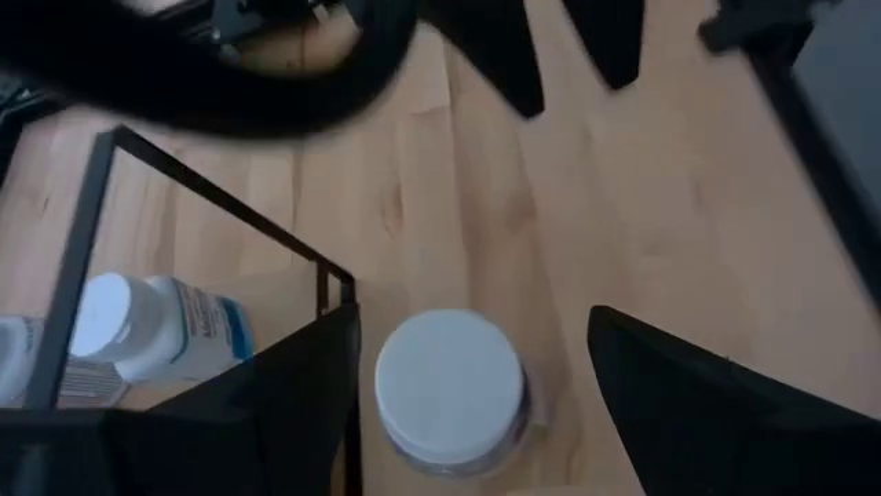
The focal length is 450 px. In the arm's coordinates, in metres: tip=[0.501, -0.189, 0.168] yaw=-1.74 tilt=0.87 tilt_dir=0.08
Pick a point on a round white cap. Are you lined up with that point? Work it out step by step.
Round white cap: at (448, 365)
Where the gripper would land if lowered straight down: (514, 372)
Error right in the image ≈ -0.022 m
Error up in the image ≈ 0.003 m
Image right, in the arm's axes = (cos(yaw), sin(yaw)) = (cos(-1.74), sin(-1.74)) = (-0.168, -0.986)
Image up, in the arm's axes = (-sin(yaw), cos(yaw)) = (0.986, -0.168)
Move = error right × image right + error up × image up = -0.022 × (-0.168, -0.986) + 0.003 × (0.986, -0.168) = (0.007, 0.021) m
Goal = tip + move = (0.501, -0.189) + (0.007, 0.021) = (0.508, -0.168) m
Distance to move = √(0.007² + 0.021²) = 0.022 m
Lined up (within 0.02 m)? 0.022 ≥ 0.02, so no
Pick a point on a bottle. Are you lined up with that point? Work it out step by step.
Bottle: at (163, 329)
Where the gripper would land if lowered straight down: (514, 372)
Error right in the image ≈ -0.160 m
Error up in the image ≈ 0.030 m
Image right, in the arm's axes = (cos(yaw), sin(yaw)) = (cos(-1.74), sin(-1.74)) = (-0.168, -0.986)
Image up, in the arm's axes = (-sin(yaw), cos(yaw)) = (0.986, -0.168)
Move = error right × image right + error up × image up = -0.160 × (-0.168, -0.986) + 0.030 × (0.986, -0.168) = (0.056, 0.153) m
Goal = tip + move = (0.501, -0.189) + (0.056, 0.153) = (0.557, -0.036) m
Distance to move = √(0.056² + 0.153²) = 0.163 m
Lined up (within 0.02 m)? 0.163 ≥ 0.02, so no
